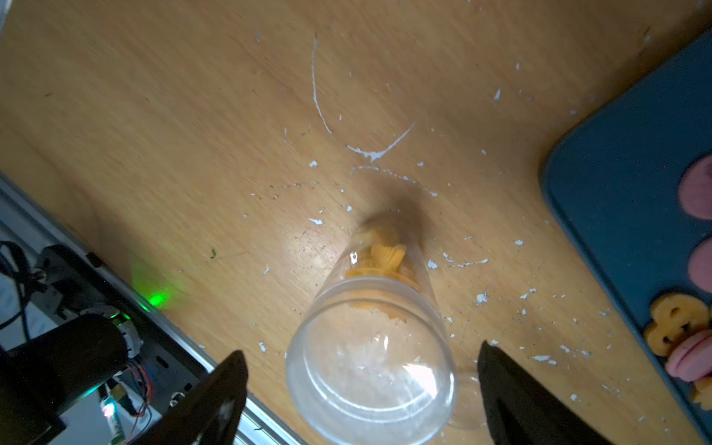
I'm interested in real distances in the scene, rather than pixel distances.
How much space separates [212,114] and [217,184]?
0.054 metres

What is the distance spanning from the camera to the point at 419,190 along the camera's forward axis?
20.0 centimetres

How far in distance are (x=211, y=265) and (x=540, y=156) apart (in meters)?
0.291

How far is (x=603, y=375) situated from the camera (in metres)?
0.210

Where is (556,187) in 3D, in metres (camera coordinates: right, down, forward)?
(0.144, -0.023, 0.184)

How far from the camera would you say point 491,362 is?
0.086m

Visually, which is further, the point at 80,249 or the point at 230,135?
the point at 80,249

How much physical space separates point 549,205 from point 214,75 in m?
0.278

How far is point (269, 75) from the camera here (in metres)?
0.197

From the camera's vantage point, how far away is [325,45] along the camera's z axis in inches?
7.39

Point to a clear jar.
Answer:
(369,347)

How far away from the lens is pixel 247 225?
0.735ft

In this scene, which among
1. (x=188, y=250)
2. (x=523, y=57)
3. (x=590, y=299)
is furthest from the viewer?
(x=188, y=250)

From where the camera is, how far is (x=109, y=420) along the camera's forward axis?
25.4cm

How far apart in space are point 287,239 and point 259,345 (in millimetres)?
109

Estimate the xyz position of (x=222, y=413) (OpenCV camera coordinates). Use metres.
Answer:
(-0.046, 0.060, 0.083)

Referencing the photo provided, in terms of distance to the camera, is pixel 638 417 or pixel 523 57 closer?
pixel 523 57

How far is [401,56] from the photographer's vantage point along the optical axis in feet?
0.600
